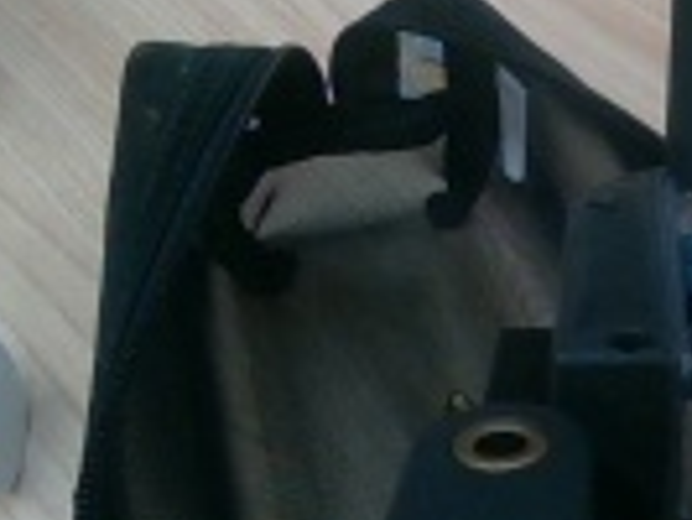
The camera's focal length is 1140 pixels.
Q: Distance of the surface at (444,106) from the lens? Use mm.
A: ~224 millimeters
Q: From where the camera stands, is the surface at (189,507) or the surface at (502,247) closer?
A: The surface at (189,507)
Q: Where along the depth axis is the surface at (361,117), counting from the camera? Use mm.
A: ~227 millimeters
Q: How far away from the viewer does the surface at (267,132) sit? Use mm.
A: ~229 millimeters
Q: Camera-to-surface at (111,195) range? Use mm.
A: ~181 millimeters
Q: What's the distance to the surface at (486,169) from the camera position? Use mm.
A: ~232 millimeters
